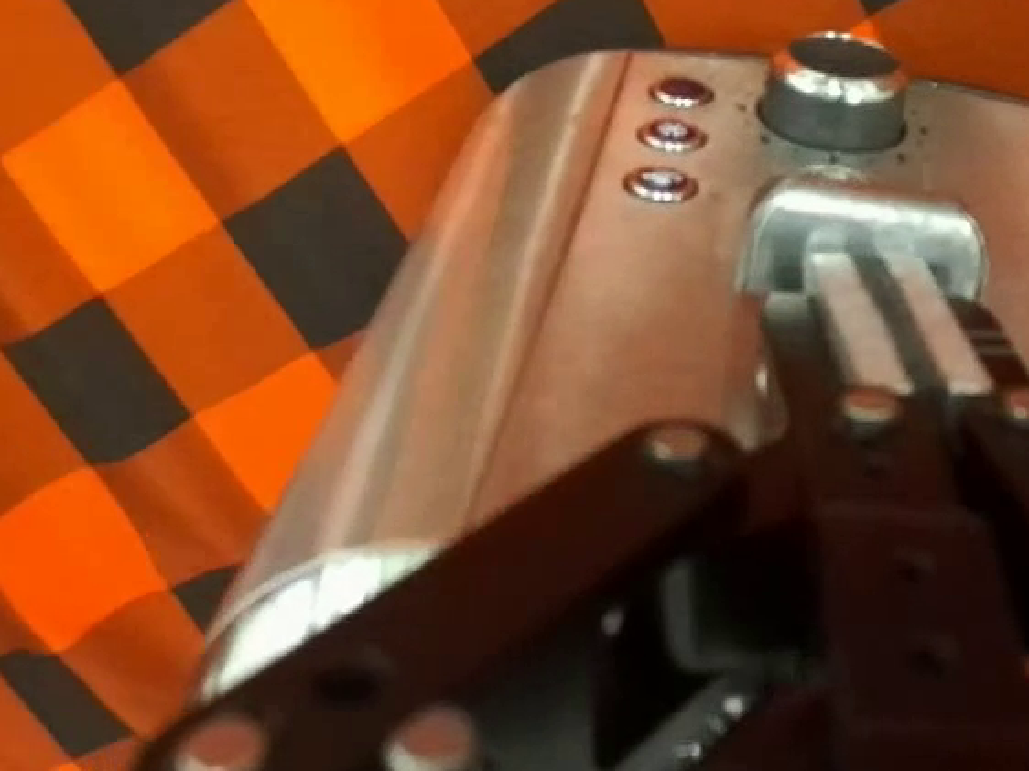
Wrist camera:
**The knob near [834, 92] is how far from the metal lever near [863, 215]? Reply in plain English.**
approx 0.047m

**Looking at the knob, how wide is it? Reply in plain English.**
It's about 0.022m across.

**What is the depth value of the metal lever? Reply in plain English.**
The depth is 0.176m.

**What's the distance to the knob from the camera position? Reply in plain English.**
Estimated at 0.218m.

